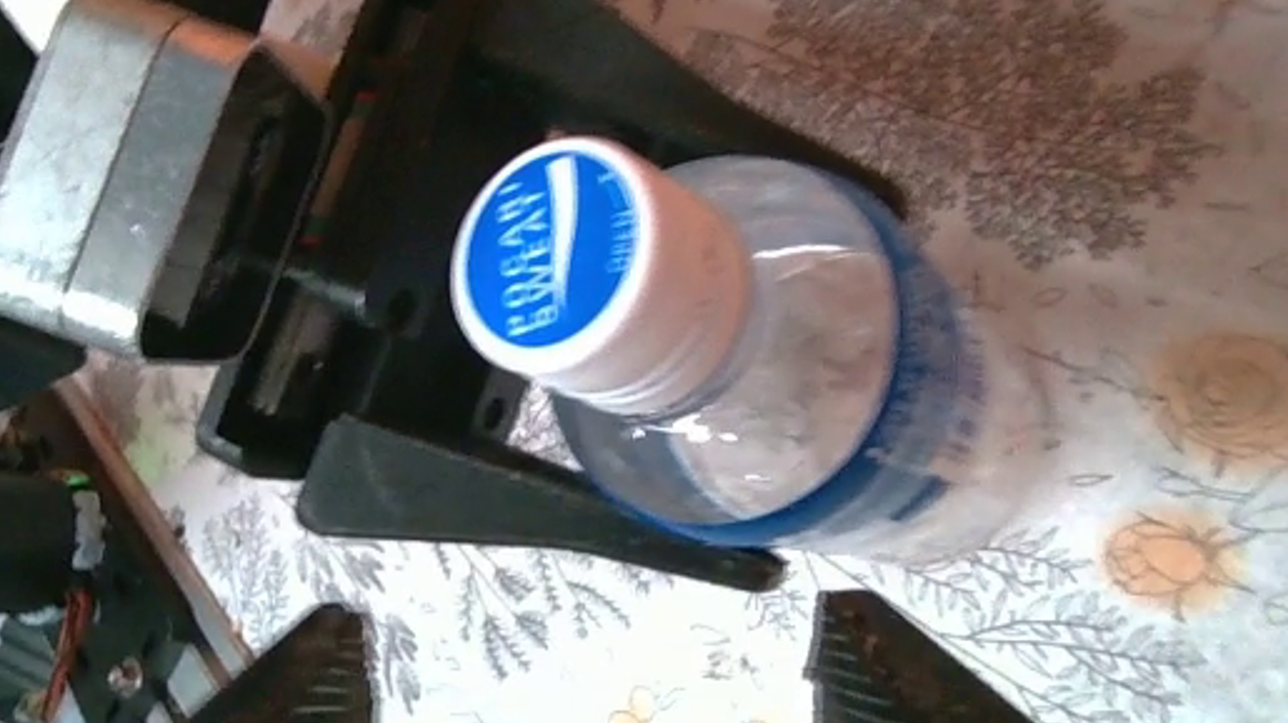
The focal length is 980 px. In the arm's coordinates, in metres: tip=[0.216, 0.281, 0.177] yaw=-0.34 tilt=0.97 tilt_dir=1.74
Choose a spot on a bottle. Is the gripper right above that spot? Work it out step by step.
Bottle: pixel (821, 386)
Where the gripper would land: (1013, 646)
Offset right in the picture ≈ 0.009 m (measured parallel to the ground, though from here the point appears left of the landing spot)
Offset up in the picture ≈ 0.034 m
Picture right, in the arm's axes = (cos(yaw), sin(yaw)) = (cos(-0.34), sin(-0.34)) = (0.943, -0.333)
Picture up, in the arm's axes = (-sin(yaw), cos(yaw)) = (0.333, 0.943)
Move = offset right × picture right + offset up × picture up = 0.009 × (0.943, -0.333) + 0.034 × (0.333, 0.943) = (0.020, 0.029) m
Goal = tip + move = (0.216, 0.281) + (0.020, 0.029) = (0.236, 0.310) m
Distance to move = √(0.020² + 0.029²) = 0.035 m
Lined up (within 0.02 m)? 0.035 ≥ 0.02, so no
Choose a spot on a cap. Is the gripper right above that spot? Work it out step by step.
Cap: pixel (566, 276)
Where the gripper would land: (1013, 646)
Offset right in the picture ≈ -0.004 m
Offset up in the picture ≈ 0.040 m
Picture right, in the arm's axes = (cos(yaw), sin(yaw)) = (cos(-0.34), sin(-0.34)) = (0.943, -0.333)
Picture up, in the arm's axes = (-sin(yaw), cos(yaw)) = (0.333, 0.943)
Move = offset right × picture right + offset up × picture up = -0.004 × (0.943, -0.333) + 0.040 × (0.333, 0.943) = (0.010, 0.039) m
Goal = tip + move = (0.216, 0.281) + (0.010, 0.039) = (0.226, 0.320) m
Distance to move = √(0.010² + 0.039²) = 0.040 m
Lined up (within 0.02 m)? 0.040 ≥ 0.02, so no
